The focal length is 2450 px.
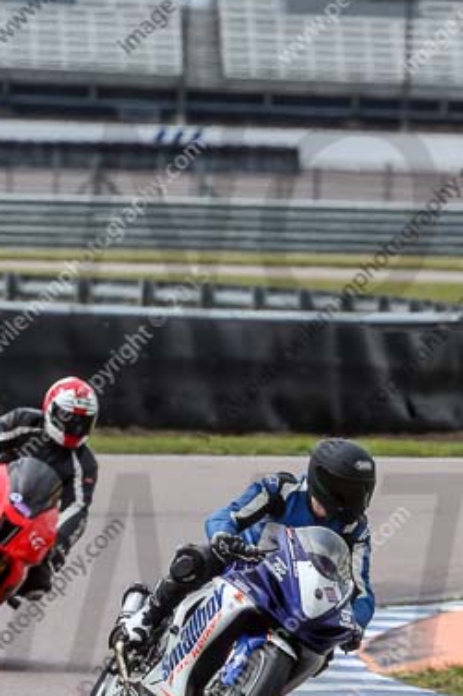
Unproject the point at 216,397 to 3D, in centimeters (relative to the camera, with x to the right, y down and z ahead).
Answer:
(-12, 41, 2006)

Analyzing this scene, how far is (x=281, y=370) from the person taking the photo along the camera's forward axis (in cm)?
2004

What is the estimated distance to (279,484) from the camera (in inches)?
344

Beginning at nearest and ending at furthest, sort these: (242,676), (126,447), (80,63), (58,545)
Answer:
(242,676) → (58,545) → (126,447) → (80,63)

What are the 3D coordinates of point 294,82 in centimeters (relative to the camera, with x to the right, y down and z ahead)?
(150, -635, 5847)

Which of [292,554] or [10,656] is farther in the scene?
[10,656]

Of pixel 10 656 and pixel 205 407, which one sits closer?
pixel 10 656

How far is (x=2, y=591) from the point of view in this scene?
10480 mm

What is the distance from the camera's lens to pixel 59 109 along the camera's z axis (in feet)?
189

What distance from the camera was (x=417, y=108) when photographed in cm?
5889

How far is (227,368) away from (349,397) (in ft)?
3.49

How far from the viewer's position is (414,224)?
1607 inches

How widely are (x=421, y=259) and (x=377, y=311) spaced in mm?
14253

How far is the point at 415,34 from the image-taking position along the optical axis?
59335mm

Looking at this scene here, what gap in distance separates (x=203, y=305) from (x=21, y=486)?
50.4ft

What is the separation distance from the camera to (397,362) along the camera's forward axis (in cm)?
2028

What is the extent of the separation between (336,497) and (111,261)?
102ft

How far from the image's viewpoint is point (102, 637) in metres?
11.8

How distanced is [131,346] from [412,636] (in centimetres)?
800

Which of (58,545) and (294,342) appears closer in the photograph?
(58,545)

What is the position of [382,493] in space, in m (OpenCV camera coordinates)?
(1.06, 1.02, 17.22)

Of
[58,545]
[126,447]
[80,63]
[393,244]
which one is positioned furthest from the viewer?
[80,63]

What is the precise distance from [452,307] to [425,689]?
14107 millimetres
